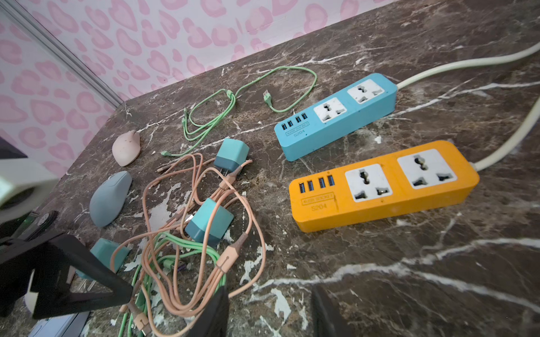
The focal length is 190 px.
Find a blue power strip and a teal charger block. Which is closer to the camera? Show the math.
Blue power strip: pixel (364, 102), depth: about 24.0 cm
Teal charger block: pixel (233, 151), depth: about 28.5 cm
Compare the depths: 24.0 < 28.5
Closer to the camera: blue power strip
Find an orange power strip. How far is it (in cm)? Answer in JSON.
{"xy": [424, 177], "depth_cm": 16.9}
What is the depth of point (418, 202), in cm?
17.0
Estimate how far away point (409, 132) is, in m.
0.230
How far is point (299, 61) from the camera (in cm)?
40.6
